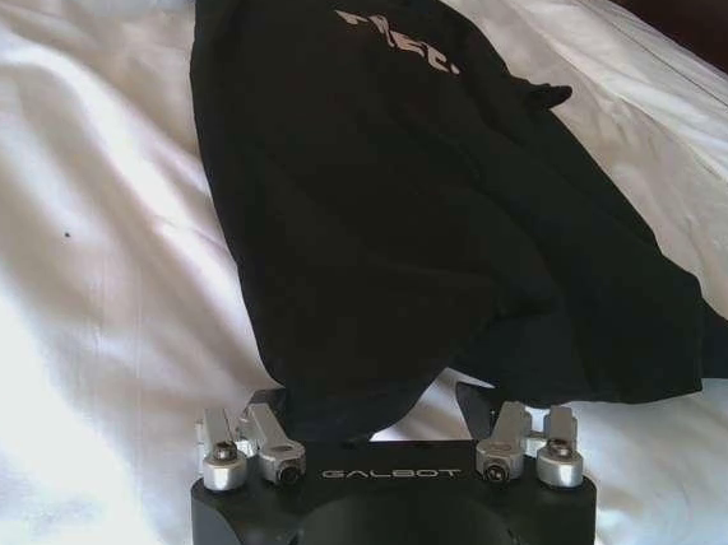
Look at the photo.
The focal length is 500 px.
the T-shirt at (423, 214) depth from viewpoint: 32 centimeters
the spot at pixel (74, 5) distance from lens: 33 centimeters
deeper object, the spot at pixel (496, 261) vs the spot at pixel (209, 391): The spot at pixel (496, 261)
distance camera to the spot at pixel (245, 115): 32 centimeters
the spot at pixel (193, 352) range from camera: 18 centimeters
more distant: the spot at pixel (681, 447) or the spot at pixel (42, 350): The spot at pixel (681, 447)
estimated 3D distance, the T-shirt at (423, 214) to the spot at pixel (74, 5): 27 centimeters
